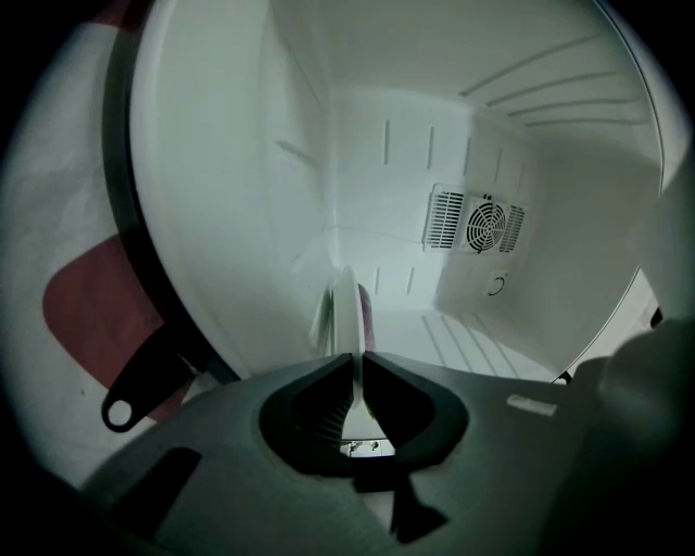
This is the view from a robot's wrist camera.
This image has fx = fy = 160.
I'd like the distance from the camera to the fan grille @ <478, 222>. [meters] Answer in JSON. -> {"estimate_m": 0.226}
